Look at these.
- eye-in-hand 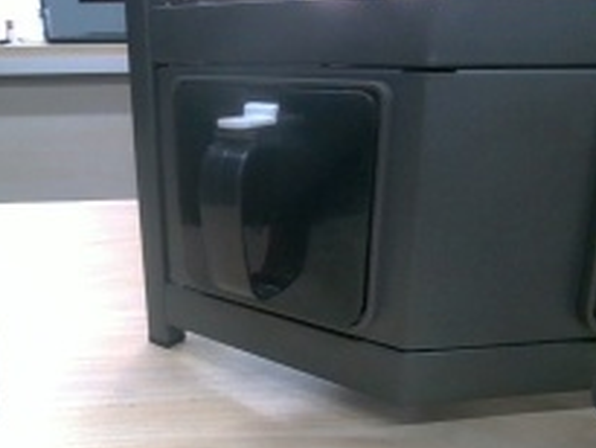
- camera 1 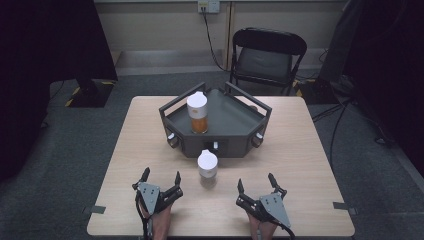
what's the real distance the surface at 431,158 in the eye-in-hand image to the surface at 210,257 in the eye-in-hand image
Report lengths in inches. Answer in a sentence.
The surface at 210,257 in the eye-in-hand image lies at a distance from the surface at 431,158 in the eye-in-hand image of about 3.4 inches.

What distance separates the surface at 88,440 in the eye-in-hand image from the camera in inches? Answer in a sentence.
The distance between the camera and the surface at 88,440 in the eye-in-hand image comes out to 9.0 inches.

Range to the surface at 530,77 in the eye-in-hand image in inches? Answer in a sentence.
The picture puts the surface at 530,77 in the eye-in-hand image at a depth of 8.6 inches.

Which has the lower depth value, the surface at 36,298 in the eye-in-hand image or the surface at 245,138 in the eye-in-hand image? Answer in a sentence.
Of the surface at 36,298 in the eye-in-hand image and the surface at 245,138 in the eye-in-hand image, the shallower in depth is the surface at 245,138 in the eye-in-hand image.

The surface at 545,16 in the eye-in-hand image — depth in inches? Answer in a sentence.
The camera sees the surface at 545,16 in the eye-in-hand image at a depth of 8.5 inches.

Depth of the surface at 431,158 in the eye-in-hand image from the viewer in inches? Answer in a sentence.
As far as I can tell, the surface at 431,158 in the eye-in-hand image is 8.6 inches from the camera.

